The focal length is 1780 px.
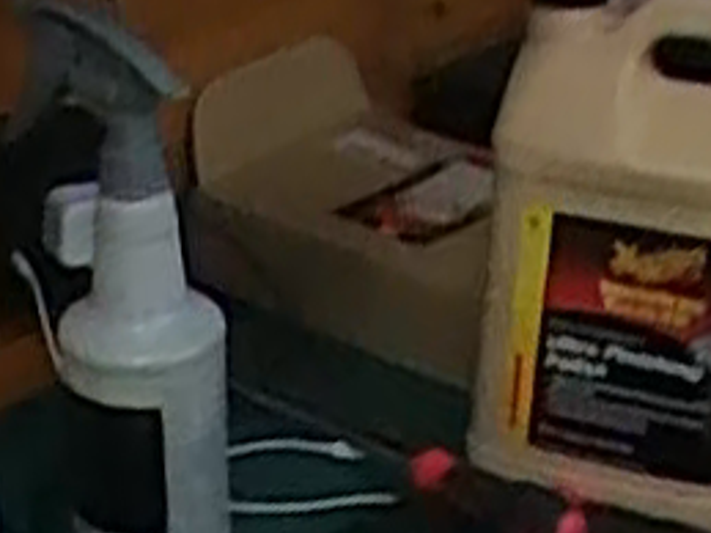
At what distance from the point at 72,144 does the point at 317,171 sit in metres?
0.302

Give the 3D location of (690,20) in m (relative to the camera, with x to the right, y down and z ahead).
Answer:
(0.170, -0.125, 0.941)

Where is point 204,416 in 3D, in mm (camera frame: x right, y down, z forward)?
(-73, 72, 858)

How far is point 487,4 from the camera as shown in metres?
1.421

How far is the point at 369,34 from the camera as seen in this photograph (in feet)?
4.287

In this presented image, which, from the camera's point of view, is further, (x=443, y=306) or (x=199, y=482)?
(x=443, y=306)

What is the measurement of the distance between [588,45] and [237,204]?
366mm

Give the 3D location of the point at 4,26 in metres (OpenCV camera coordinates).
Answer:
(-0.200, -0.138, 1.007)

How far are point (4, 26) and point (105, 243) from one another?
241 mm

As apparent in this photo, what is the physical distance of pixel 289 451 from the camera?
1043mm

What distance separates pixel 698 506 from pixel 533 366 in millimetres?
113

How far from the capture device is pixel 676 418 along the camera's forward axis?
958mm

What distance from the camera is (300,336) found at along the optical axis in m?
1.090

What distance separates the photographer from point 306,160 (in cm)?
127.5

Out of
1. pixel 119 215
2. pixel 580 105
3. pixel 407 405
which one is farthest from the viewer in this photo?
pixel 407 405

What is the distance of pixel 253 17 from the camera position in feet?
3.944

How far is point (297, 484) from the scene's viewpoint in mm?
1007

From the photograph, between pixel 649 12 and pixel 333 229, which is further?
pixel 333 229

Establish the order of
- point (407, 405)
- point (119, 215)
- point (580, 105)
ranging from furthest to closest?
point (407, 405) → point (580, 105) → point (119, 215)

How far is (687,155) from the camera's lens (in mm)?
897

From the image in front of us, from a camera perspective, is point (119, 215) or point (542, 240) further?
point (542, 240)

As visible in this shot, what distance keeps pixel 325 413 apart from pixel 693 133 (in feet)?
0.977

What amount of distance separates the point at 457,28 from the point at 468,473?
1.658 ft
